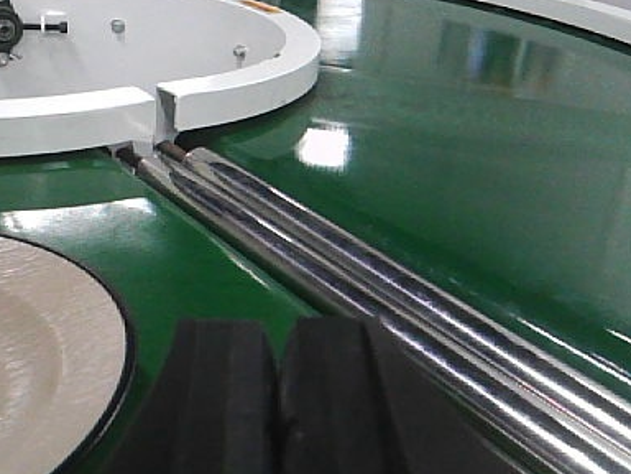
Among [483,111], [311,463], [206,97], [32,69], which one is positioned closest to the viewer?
[311,463]

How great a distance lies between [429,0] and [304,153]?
74.5 centimetres

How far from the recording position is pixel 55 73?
1077mm

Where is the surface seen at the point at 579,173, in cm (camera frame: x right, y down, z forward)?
(22.0, -5.4, 69.2)

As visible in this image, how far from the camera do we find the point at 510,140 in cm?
74.6

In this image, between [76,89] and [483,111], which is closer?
[483,111]

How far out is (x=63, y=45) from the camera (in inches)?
41.86

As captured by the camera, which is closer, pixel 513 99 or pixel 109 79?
pixel 513 99

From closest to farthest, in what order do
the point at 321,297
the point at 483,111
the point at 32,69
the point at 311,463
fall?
the point at 311,463, the point at 321,297, the point at 483,111, the point at 32,69

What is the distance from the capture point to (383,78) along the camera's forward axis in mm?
897

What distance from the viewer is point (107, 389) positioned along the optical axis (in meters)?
0.31

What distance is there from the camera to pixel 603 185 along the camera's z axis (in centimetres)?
67.1

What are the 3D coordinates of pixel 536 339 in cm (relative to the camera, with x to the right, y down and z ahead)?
(12.2, 5.6, 46.7)

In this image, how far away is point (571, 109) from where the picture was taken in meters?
0.85

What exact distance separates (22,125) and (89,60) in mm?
535

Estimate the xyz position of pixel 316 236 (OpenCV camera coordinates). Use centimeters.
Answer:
(0.0, 0.0, 54.7)

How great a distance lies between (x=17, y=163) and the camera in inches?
23.24

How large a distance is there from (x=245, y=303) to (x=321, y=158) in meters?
0.24

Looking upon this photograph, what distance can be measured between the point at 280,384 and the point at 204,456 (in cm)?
1.7

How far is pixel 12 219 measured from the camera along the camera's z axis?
0.51 m

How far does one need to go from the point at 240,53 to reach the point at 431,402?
0.94 meters

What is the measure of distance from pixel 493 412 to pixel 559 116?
497mm
